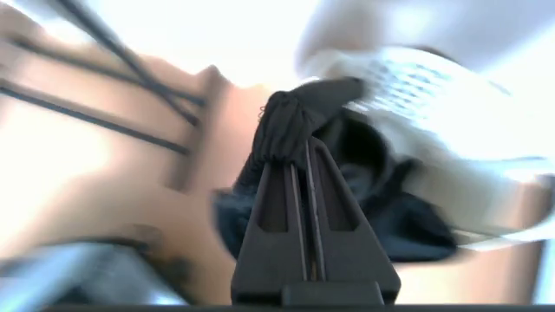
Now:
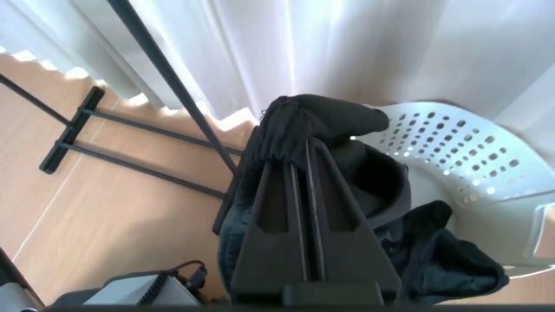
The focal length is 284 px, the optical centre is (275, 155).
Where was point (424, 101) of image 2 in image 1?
[408, 48]
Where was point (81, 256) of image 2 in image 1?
[19, 213]
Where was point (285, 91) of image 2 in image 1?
[245, 26]
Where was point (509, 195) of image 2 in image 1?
[479, 157]
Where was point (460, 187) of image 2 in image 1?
[434, 144]
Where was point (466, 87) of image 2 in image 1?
[455, 32]
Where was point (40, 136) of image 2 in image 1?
out of view
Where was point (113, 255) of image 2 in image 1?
[56, 211]
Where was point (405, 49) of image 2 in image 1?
out of view
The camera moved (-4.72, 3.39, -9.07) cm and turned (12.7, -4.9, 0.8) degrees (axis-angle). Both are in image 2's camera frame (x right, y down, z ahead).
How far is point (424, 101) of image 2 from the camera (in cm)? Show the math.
Match in image 1: (408, 48)
Lens distortion: small
Corrected for the turn = (408, 48) rotated by (-12.7, 4.9, -0.8) degrees = (429, 110)
Shift in y = 110 - 101 = 9 px, too small to triangulate
Estimated depth ~ 65.9 cm
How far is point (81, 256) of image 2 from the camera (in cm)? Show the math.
Match in image 1: (19, 213)
Lens distortion: small
Corrected for the turn = (19, 213) rotated by (-12.7, 4.9, -0.8) degrees = (45, 279)
Shift in x = 45 - 81 = -36 px
Pixels from centre = 45 - 275 = -230 px
Depth = (focal length * move right - pixels from centre * move ahead) / shift = (284 * (-4.72) - (-230) * (-9.07)) / (-36) = (-1340.48 - 2086.1) / (-36) = -3426.58 / (-36) = 95.2 cm
